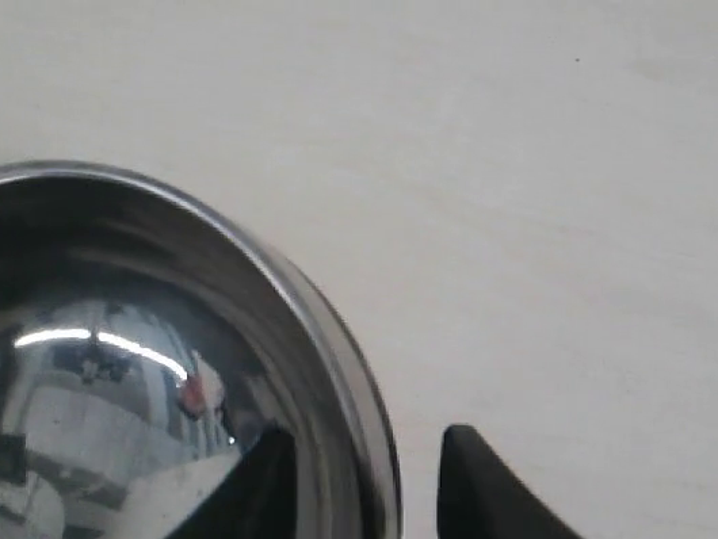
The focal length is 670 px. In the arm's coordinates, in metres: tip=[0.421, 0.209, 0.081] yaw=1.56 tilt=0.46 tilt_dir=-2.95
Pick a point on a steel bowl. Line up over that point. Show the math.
Steel bowl: pixel (100, 393)
Spot straight below the gripper: (388, 432)
Gap right in the picture ≈ -0.063 m
Gap up in the picture ≈ 0.012 m
Picture right, in the arm's axes = (cos(yaw), sin(yaw)) = (cos(1.56), sin(1.56)) = (0.011, 1.000)
Picture up, in the arm's axes = (-sin(yaw), cos(yaw)) = (-1.000, 0.011)
Move = gap right · picture right + gap up · picture up = -0.063 · (0.011, 1.000) + 0.012 · (-1.000, 0.011) = (-0.013, -0.063) m
Target = tip + move = (0.421, 0.209) + (-0.013, -0.063) = (0.408, 0.146) m
Distance to move = √((-0.013)² + (-0.063)²) = 0.064 m
Lined up before the move (within 0.02 m)? 0.064 ≥ 0.02, so no
